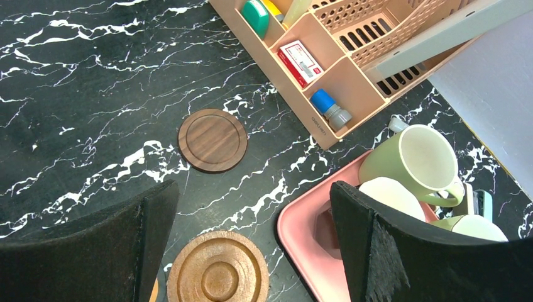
> Along the image's horizontal axis, which side of the dark brown coaster @ column 212, row 135 do the jaws fall on?
right
> is the pink tray @ column 312, row 246 to the right of the robot's gripper? (yes/no)
yes
> Is the straight-line separation between the olive green cup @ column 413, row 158 and the gripper's fingertips at most 39 centimeters? (yes/no)
yes
